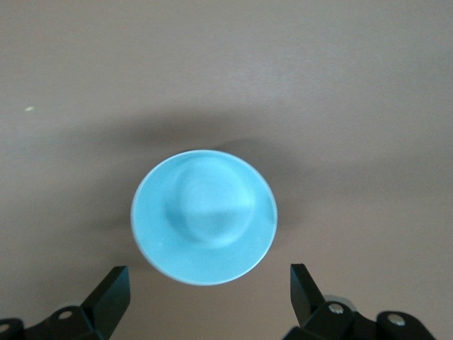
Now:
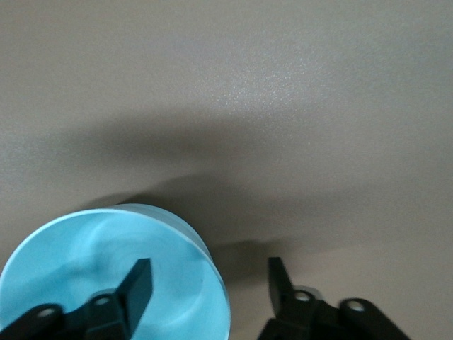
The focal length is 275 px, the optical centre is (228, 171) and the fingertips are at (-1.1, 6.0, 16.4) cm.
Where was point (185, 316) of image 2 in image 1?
[236, 235]
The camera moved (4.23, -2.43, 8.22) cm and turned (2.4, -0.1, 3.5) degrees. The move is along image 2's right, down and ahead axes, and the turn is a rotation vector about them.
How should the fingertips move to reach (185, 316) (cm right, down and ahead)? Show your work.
Match in image 1: (236, 235)
Lens distortion: small
Corrected for the turn = (236, 235) rotated by (-2.4, 0.1, -3.5) degrees = (241, 247)
Parallax in y = 247 - 316 = -69 px
Pixels from centre = 247 - 171 = 76 px
Depth = (focal length · move down - pixels from centre · move ahead) / parallax = (275 · (-2.43) - 76 · 8.22) / (-69) = (-668.25 - 624.72) / (-69) = -1292.97 / (-69) = 18.7 cm
Right of the camera = (x - centre x) · depth / focal length = (185 - 228) · 18.7 / 275 = -2.9 cm
Down from the camera = (y - centre y) · depth / focal length = (316 - 171) · 18.7 / 275 = 9.9 cm
Offset = (right, down, depth) - fingertips = (-2.9, 9.9, 18.7) - (-1.1, 6.0, 16.4) = (-1.8, 3.9, 2.3) cm
Between the fingers? no
